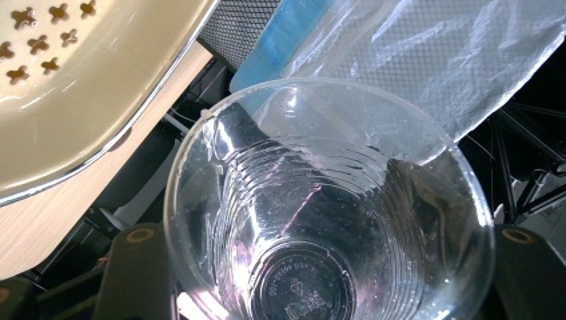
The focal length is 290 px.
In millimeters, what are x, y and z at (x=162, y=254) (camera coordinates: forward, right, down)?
(66, -27, 22)

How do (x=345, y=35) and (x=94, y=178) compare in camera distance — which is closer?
(x=345, y=35)

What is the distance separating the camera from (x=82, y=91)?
0.384ft

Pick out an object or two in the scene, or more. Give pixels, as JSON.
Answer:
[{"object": "cup", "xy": [327, 206]}]

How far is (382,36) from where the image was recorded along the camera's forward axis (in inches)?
6.64

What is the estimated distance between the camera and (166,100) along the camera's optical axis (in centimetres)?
44.7

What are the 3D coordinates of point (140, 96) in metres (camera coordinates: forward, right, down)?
(0.127, -0.062, -0.028)

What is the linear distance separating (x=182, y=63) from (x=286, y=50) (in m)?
0.277

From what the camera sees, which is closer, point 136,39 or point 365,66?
point 136,39

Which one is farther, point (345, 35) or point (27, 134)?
point (345, 35)

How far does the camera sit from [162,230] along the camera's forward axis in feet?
0.241

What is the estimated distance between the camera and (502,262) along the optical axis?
2.43 inches

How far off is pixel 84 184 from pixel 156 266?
0.417m

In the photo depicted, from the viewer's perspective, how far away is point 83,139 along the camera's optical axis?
11.5 centimetres

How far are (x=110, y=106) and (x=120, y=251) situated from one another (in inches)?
3.15

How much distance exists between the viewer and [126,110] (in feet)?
0.409

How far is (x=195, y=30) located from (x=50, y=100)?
0.065 metres

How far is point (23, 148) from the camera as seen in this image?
0.102m
